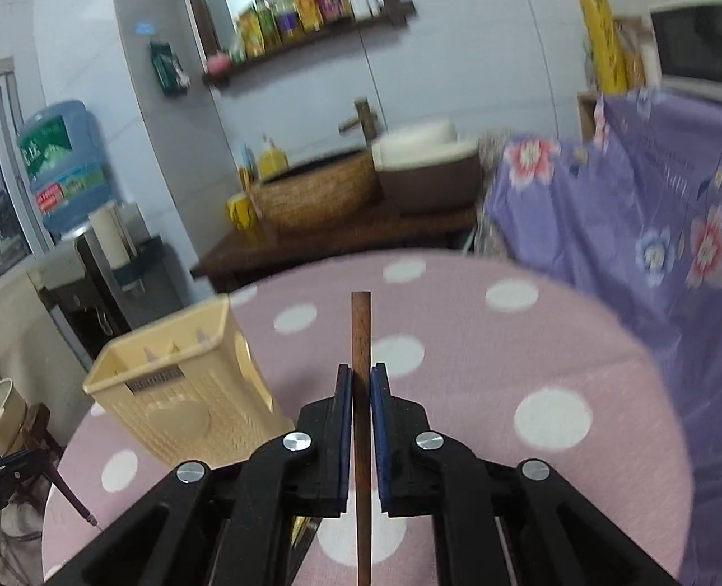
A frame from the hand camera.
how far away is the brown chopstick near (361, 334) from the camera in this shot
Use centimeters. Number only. 11.6
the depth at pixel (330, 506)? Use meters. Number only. 0.061
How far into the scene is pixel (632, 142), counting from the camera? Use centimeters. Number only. 62.1
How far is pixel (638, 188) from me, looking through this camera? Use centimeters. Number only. 60.6
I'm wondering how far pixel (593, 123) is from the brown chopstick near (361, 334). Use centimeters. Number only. 119.5
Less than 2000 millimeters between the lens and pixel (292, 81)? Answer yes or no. yes
